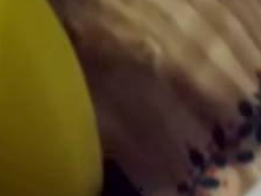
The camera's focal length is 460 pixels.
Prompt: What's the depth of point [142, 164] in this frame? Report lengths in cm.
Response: Point [142, 164] sits about 15.7 cm away.

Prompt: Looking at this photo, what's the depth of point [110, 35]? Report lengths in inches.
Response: It's roughly 5.7 in from the lens.

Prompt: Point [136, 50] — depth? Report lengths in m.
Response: Estimated at 0.148 m.

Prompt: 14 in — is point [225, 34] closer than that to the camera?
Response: Yes.

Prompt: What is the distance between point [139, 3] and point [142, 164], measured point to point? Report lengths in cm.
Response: About 5.4 cm apart.

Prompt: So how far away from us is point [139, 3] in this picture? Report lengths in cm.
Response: The depth is 14.4 cm.

